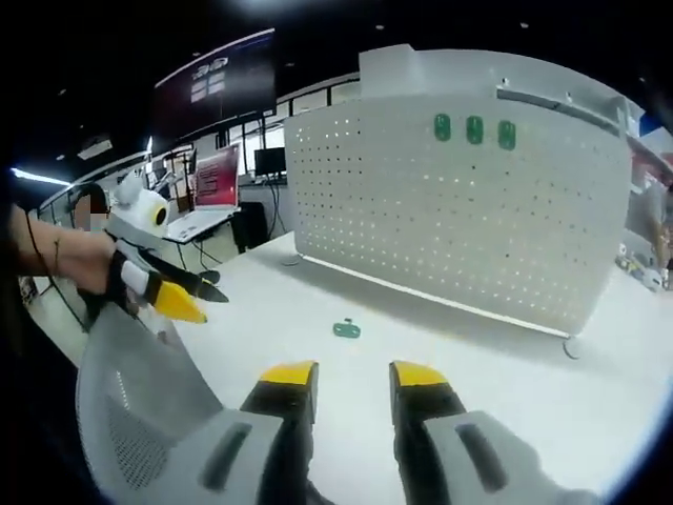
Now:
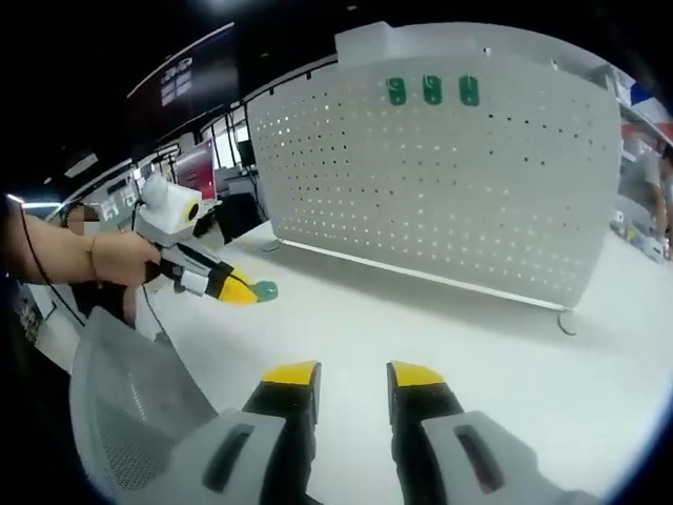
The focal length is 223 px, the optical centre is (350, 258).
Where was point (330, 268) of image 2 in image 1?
[346, 285]
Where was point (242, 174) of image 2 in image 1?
[255, 182]
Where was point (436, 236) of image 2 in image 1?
[448, 262]
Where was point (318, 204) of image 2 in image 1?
[339, 223]
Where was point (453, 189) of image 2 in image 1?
[468, 221]
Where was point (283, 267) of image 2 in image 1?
[302, 282]
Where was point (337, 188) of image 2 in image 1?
[359, 210]
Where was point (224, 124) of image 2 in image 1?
[240, 131]
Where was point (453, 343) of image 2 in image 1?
[459, 360]
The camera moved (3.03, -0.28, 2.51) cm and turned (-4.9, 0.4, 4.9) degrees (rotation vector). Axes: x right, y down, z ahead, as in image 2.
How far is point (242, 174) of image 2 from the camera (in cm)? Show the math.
Same point in image 1: (255, 182)
Lens distortion: too large to triangulate
Estimated depth ~ 262.2 cm
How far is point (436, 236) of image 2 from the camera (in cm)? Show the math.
Same point in image 1: (448, 262)
Lens distortion: too large to triangulate
Estimated depth ~ 33.7 cm
